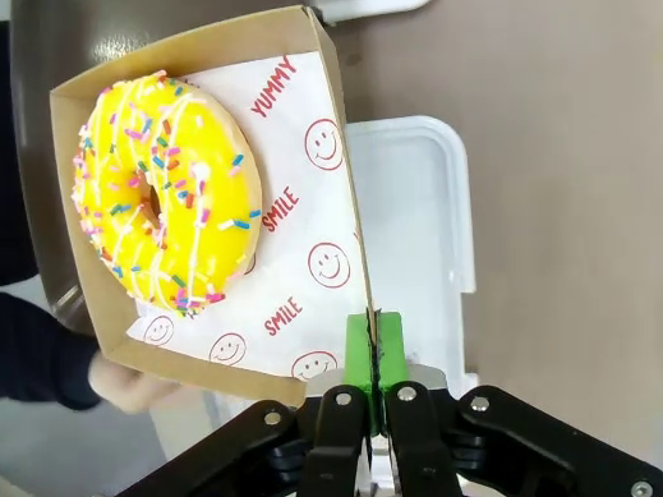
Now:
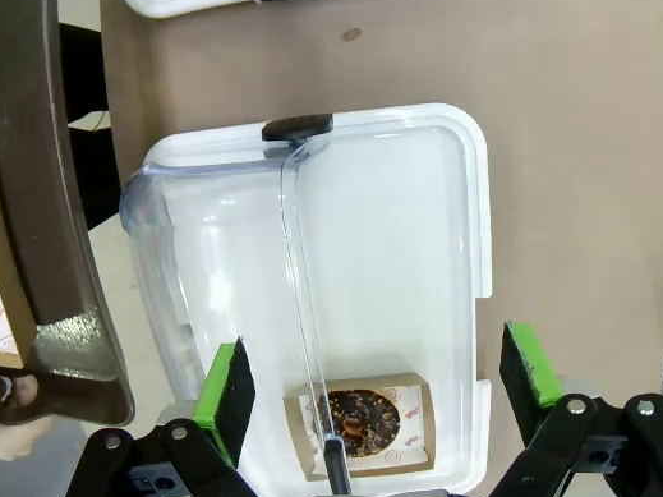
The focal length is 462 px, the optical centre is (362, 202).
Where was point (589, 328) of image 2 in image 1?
[581, 335]
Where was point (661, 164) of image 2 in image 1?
[653, 174]
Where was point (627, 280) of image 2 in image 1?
[621, 290]
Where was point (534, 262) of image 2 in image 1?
[521, 264]
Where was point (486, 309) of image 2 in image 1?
[474, 306]
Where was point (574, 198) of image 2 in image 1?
[560, 205]
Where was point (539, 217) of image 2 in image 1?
[525, 222]
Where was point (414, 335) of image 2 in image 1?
[408, 323]
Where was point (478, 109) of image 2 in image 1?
[464, 121]
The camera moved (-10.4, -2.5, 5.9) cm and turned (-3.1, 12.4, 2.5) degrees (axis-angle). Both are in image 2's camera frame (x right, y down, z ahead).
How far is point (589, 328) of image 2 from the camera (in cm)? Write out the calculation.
Match in image 1: (581, 335)
Lens distortion: too large to triangulate
Depth by eye ≈ 45.2 cm
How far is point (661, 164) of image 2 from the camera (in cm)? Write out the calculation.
Match in image 1: (653, 174)
Lens distortion: too large to triangulate
Depth by eye ≈ 40.9 cm
